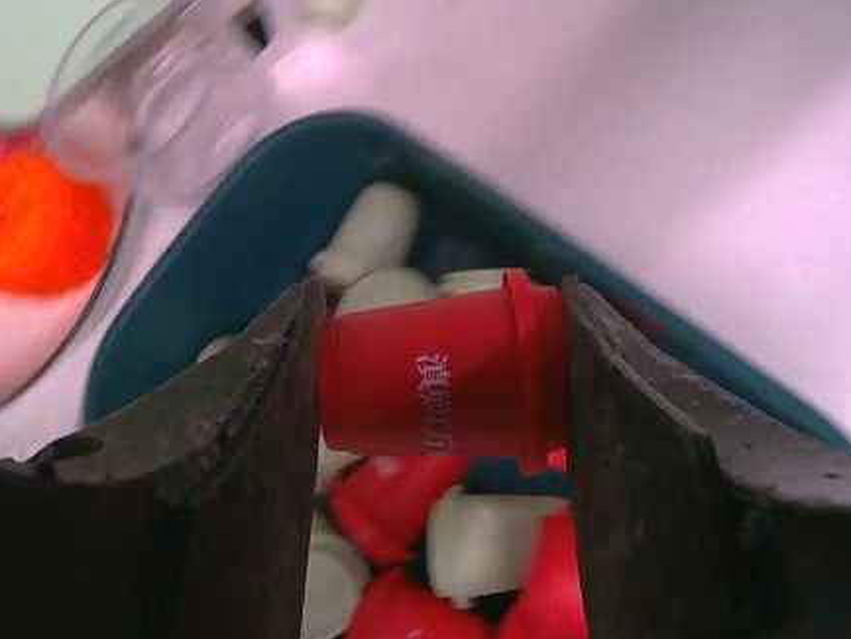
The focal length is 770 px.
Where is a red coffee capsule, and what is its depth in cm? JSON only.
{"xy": [380, 504], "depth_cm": 25.1}
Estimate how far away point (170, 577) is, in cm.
6.2
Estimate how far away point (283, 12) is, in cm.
39.2
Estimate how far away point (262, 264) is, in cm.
31.0
